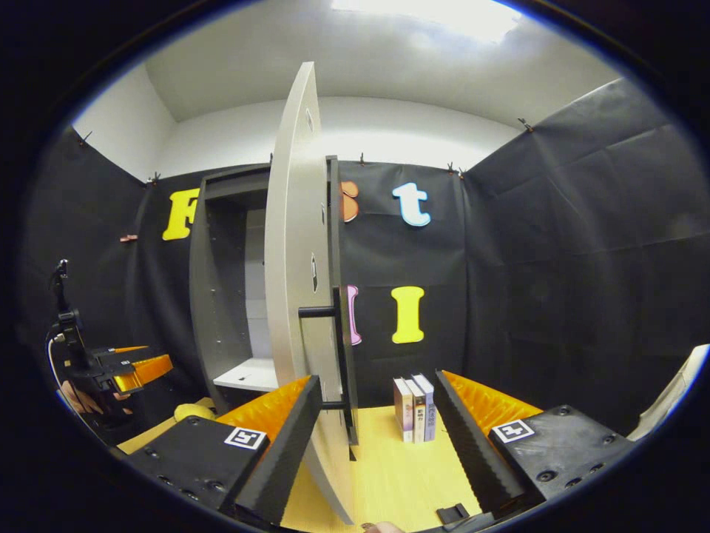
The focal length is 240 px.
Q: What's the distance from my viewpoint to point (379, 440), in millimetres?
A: 635mm or so.
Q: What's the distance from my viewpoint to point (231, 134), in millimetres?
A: 1477mm or so.
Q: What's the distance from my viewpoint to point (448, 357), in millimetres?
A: 1223mm or so.
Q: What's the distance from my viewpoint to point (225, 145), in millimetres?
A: 1442mm or so.
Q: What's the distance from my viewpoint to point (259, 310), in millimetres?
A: 804mm or so.
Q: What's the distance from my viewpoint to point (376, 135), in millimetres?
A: 1727mm or so.
